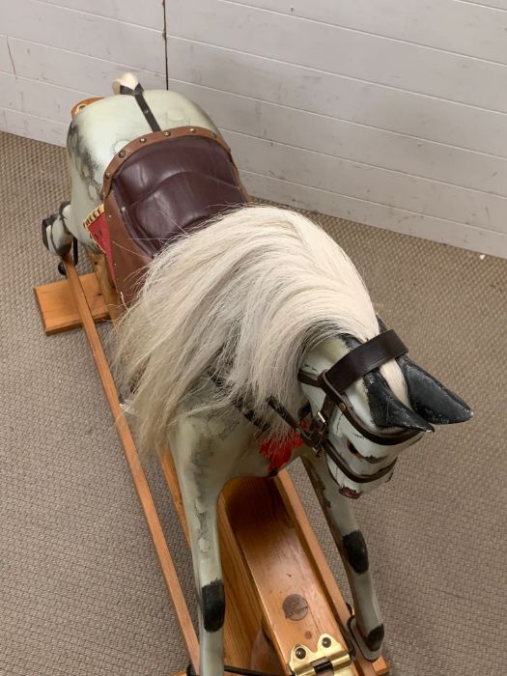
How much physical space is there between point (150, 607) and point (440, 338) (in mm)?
1034

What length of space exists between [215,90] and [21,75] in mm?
594

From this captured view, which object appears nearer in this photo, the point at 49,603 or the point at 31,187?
the point at 49,603

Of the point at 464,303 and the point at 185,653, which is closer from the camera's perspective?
the point at 185,653

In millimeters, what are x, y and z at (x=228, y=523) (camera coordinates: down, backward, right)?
(328, -1305, -44)

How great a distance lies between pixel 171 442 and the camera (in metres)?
1.11

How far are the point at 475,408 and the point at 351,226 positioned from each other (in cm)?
66

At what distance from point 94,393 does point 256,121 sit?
0.85 metres

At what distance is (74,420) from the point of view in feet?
5.98

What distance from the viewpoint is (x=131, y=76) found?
1.44 meters

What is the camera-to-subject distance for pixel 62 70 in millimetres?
2062

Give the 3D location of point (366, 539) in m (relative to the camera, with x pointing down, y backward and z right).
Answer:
(0.47, -1.72, 0.26)

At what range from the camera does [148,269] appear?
3.70 ft

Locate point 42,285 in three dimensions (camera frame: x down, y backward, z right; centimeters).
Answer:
(-14, -199, -57)

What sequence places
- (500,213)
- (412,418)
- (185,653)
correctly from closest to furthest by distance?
(412,418) → (185,653) → (500,213)

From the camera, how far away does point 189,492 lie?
42.3 inches

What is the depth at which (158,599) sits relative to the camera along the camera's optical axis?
5.33 feet

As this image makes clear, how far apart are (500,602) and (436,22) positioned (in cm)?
132

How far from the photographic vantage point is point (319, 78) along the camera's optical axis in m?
1.85

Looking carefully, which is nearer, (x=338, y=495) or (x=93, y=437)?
(x=338, y=495)

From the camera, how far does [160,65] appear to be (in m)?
1.94

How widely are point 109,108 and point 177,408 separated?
621 millimetres

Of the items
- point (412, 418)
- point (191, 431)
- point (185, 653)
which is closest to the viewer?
point (412, 418)
